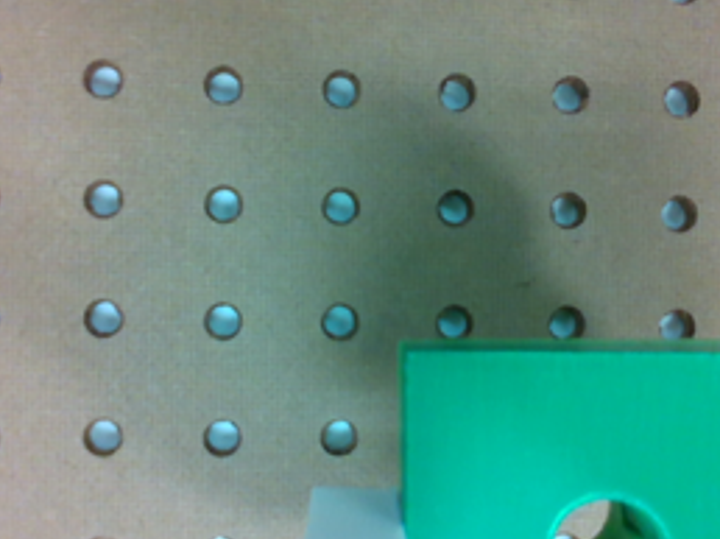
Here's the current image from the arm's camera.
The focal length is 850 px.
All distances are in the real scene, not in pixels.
Kindly provide the distance between the spot at pixel (x=235, y=428) and the spot at pixel (x=442, y=336).
50 millimeters
How far do you reckon the spot at pixel (x=643, y=372) is from the spot at pixel (x=537, y=263)?
77 millimeters
Roughly how far is the spot at pixel (x=651, y=300) from the spot at pixel (x=651, y=428) in the actual scene?
83 millimeters
the depth at the spot at pixel (x=442, y=336)?
190 millimeters
How much extra distance from the camera does the spot at pixel (x=651, y=300) have compared with the spot at pixel (x=651, y=428)?
77 millimeters
Between the spot at pixel (x=643, y=372) and the spot at pixel (x=537, y=263), which is at greater depth?
the spot at pixel (x=537, y=263)
